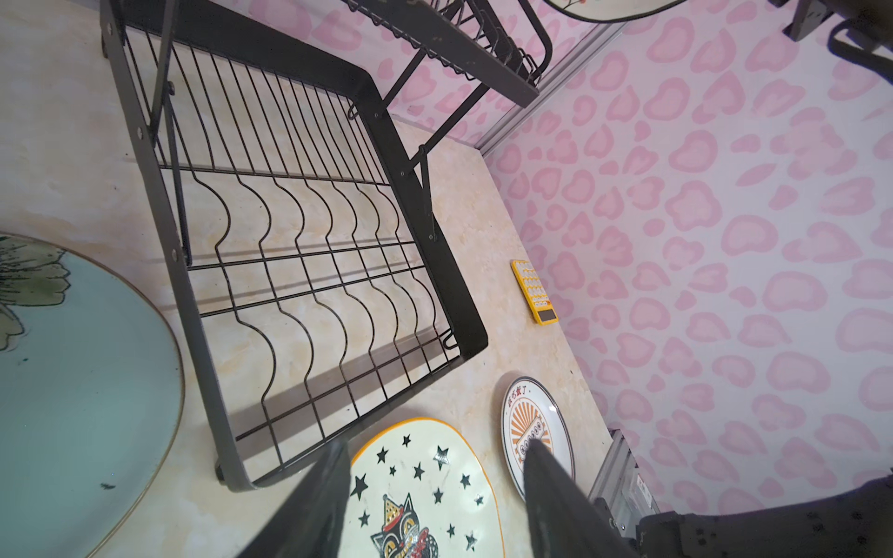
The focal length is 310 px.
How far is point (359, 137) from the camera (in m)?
0.484
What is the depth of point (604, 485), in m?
0.567
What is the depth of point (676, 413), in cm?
64.8
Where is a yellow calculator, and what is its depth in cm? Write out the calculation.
Pixel: (534, 292)
Endpoints: (517, 260), (549, 323)
Apparent size = √((549 - 517)² + (323 - 260)²) = 71 px
Physical size ≈ 14.2 cm
Depth = focal length × physical size / apparent size = 310 × 14.2 / 71 = 62.0 cm
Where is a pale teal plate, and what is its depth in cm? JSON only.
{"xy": [87, 362], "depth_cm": 20.9}
